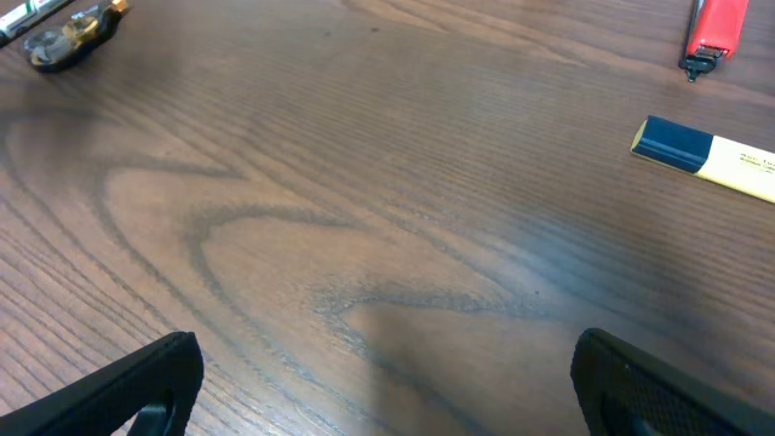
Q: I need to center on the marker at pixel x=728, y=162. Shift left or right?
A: right
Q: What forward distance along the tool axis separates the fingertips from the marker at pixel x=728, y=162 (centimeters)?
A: around 13 cm
